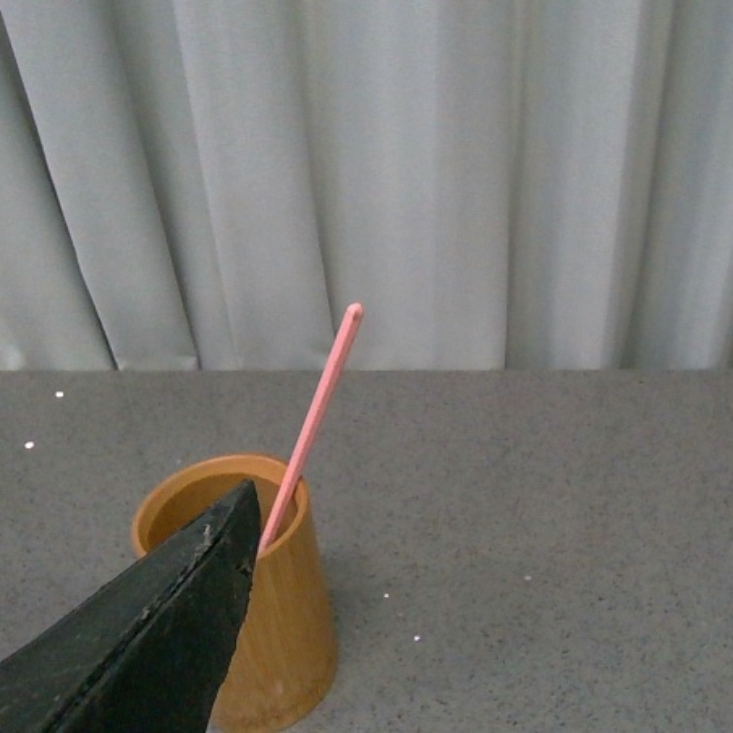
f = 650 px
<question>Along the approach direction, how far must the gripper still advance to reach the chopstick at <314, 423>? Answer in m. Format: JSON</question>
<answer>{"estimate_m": 0.175}</answer>
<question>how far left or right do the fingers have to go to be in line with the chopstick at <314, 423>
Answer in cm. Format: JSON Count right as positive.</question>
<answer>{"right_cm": -7.8}</answer>
